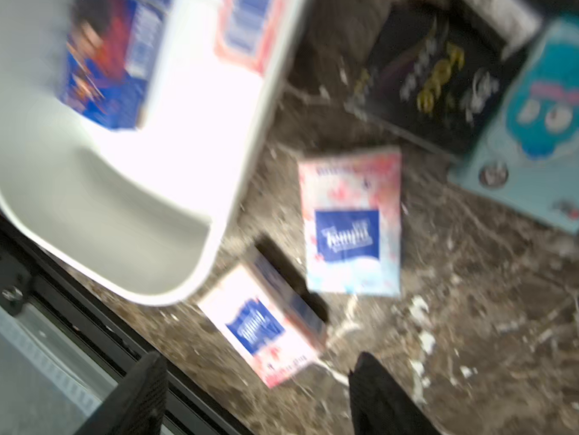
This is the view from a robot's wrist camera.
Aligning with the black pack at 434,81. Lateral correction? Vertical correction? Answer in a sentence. The sideways and vertical offset from the gripper's axis to the black pack at 434,81 is 8.6cm to the right and 7.2cm up.
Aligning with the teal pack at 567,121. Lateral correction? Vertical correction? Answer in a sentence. The sideways and vertical offset from the gripper's axis to the teal pack at 567,121 is 13.2cm to the right and 6.0cm up.
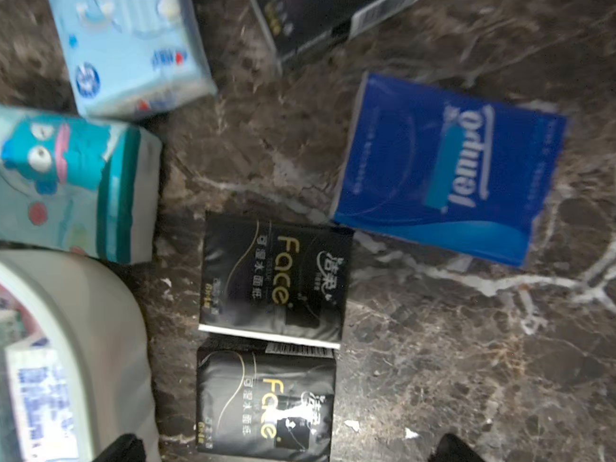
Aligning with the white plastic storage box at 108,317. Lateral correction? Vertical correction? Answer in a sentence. The sideways and vertical offset from the gripper's axis to the white plastic storage box at 108,317 is 6.9cm to the left and 1.4cm up.
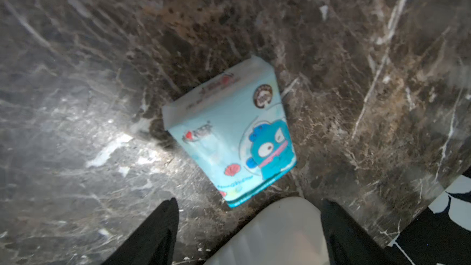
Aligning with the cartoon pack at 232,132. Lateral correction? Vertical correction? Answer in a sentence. The sideways and vertical offset from the gripper's axis to the cartoon pack at 232,132 is 1.0cm to the left and 4.0cm up.
